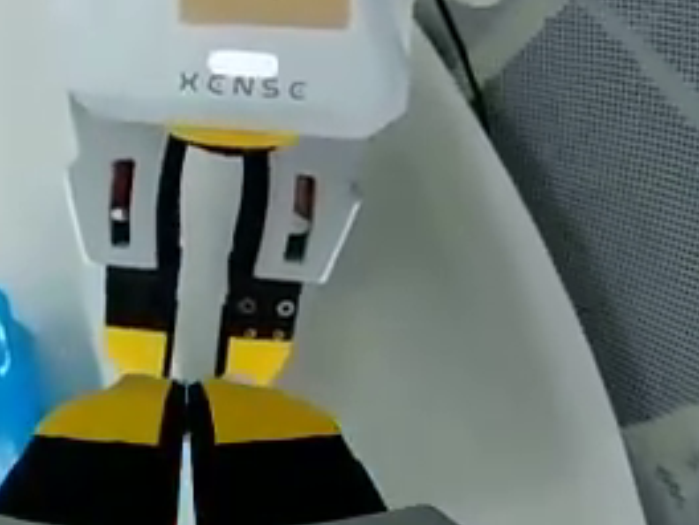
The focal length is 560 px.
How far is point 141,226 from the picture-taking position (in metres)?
0.156

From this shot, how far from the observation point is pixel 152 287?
16.5 centimetres

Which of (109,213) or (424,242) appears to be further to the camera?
(424,242)

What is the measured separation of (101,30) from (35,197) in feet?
0.667

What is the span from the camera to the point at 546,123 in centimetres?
33.4

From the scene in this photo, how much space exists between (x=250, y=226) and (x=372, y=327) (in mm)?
111

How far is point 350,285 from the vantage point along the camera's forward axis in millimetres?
267

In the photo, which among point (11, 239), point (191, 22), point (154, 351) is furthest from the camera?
point (11, 239)

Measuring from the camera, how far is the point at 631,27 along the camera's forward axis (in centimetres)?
27.1

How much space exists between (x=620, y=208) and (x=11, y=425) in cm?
33.1

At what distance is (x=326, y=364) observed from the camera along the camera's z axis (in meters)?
0.252

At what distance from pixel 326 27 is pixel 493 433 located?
23.2cm

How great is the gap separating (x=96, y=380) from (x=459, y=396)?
0.165 m

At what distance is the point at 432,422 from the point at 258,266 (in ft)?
0.441

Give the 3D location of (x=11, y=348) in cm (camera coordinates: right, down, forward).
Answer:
(-12.4, 3.9, 18.4)

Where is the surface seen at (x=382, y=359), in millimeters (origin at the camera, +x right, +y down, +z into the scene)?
(17, 45, 259)

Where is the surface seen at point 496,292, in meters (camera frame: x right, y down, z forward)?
(0.076, 0.018, 0.284)

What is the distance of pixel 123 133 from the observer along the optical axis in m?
0.142

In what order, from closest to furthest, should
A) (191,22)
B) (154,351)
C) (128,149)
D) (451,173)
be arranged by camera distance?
1. (191,22)
2. (128,149)
3. (154,351)
4. (451,173)

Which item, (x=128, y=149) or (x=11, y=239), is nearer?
(x=128, y=149)

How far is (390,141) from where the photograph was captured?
29.7cm

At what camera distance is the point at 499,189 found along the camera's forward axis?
0.995 feet

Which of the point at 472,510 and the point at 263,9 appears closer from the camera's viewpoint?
the point at 263,9
